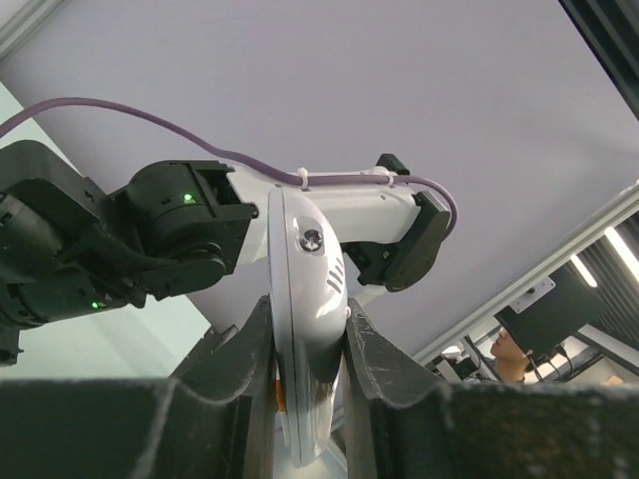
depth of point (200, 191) Estimated at 27.7 centimetres.
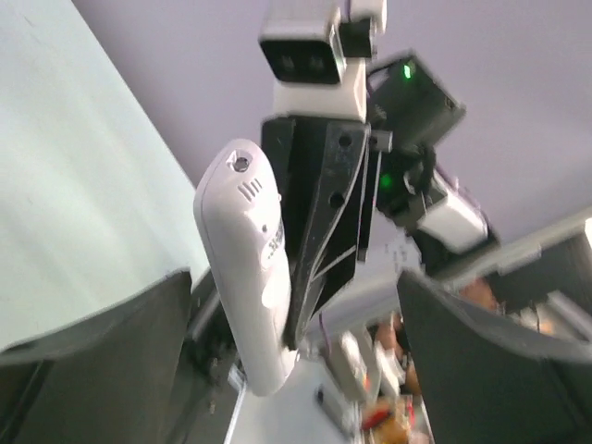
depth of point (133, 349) Estimated at 9.2 centimetres.
